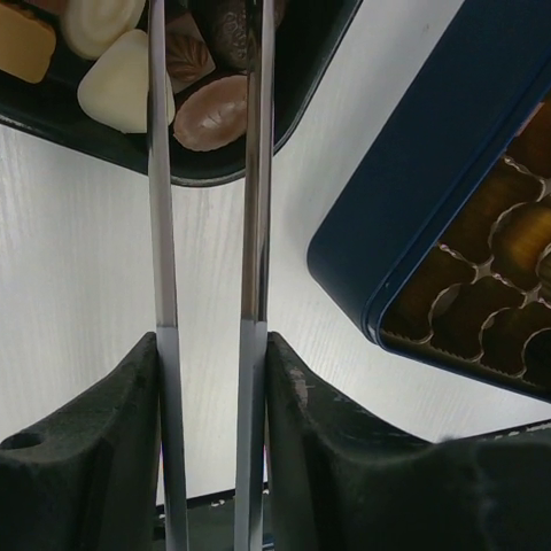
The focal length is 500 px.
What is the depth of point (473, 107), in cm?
18.3
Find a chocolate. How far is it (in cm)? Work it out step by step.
Location: (210, 119)
Endpoints: (210, 78), (210, 149)
Size in the image = 149 − 78 = 71 px
Physical size ≈ 2.5 cm
Distance from the camera = focal length × physical size ÷ size in the image = 500 × 2.5 ÷ 71 = 17.6 cm
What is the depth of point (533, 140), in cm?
20.4
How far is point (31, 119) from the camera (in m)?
0.155
